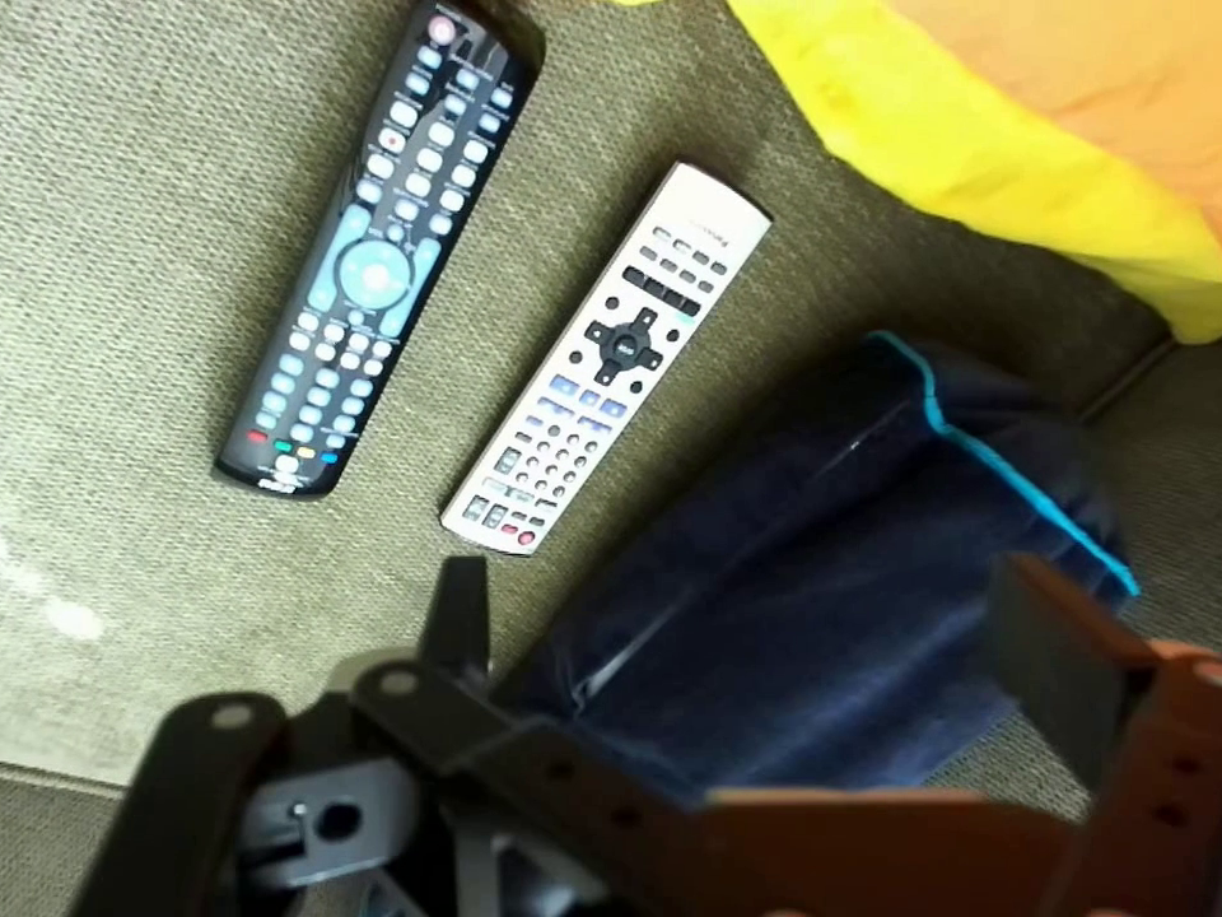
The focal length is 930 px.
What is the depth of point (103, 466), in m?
0.378
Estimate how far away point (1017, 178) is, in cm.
36.0
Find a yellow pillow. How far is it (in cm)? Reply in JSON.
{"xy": [956, 127], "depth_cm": 35.2}
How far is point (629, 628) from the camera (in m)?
0.427
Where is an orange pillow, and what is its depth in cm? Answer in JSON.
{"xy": [1211, 77], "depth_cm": 22.8}
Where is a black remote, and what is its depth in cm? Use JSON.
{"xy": [371, 269], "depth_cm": 33.8}
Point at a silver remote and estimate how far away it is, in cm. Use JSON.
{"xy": [606, 363], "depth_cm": 39.4}
